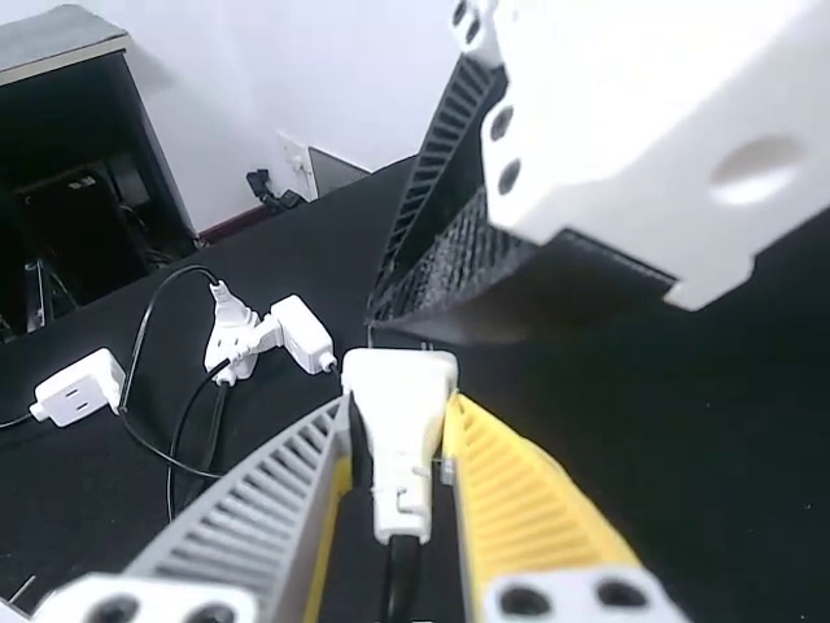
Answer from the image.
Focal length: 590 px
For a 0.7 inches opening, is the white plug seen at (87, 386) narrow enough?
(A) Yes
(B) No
(B)
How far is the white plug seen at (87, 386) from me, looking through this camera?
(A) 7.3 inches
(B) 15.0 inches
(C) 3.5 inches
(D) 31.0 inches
(B)
